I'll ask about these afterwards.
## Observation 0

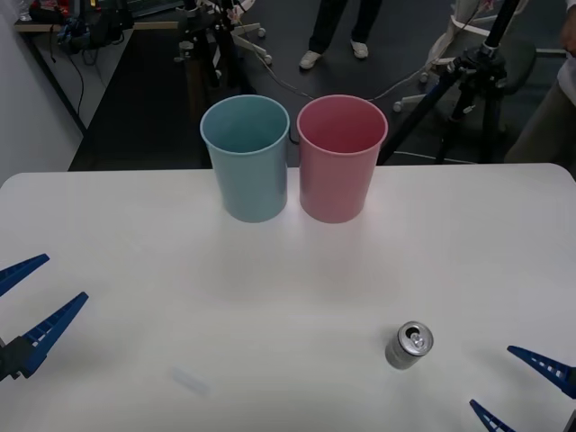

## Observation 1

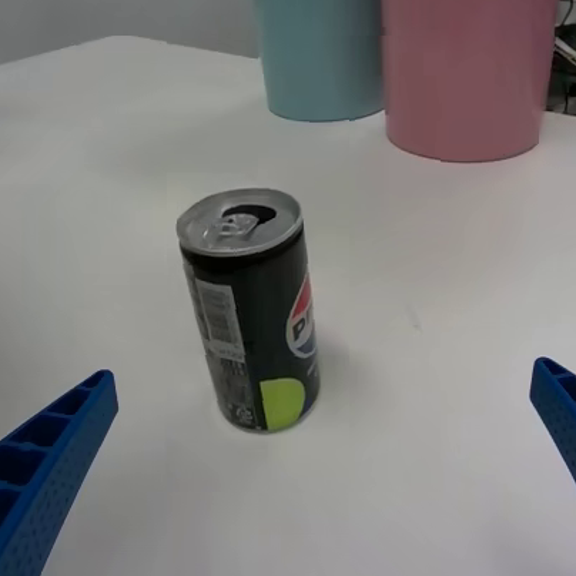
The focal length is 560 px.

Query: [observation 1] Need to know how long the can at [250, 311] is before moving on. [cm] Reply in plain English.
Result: Around 11 cm long.
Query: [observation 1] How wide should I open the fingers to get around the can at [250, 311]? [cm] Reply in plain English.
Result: That'd be about 5 cm.
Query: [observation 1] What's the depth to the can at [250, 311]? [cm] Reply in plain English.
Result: Somewhere near 23 cm.
